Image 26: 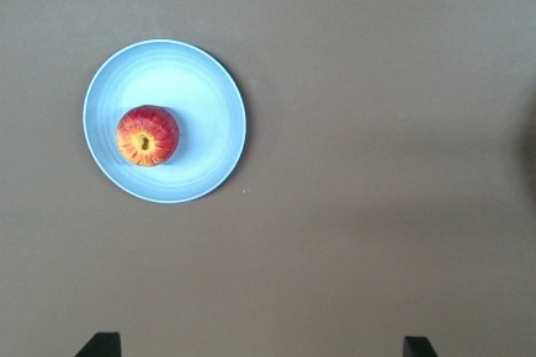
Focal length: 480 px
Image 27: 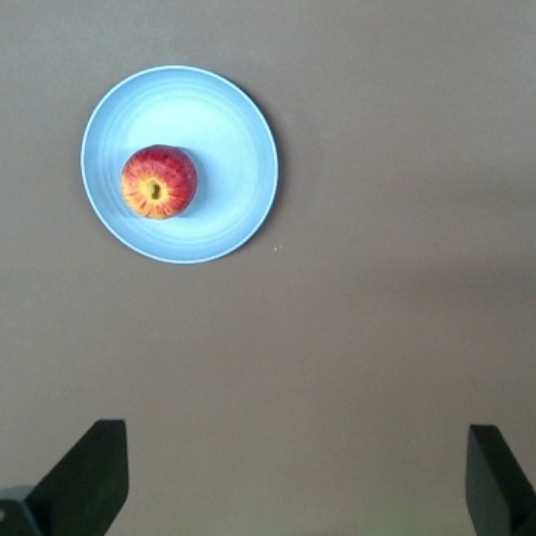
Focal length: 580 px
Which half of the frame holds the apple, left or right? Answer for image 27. left
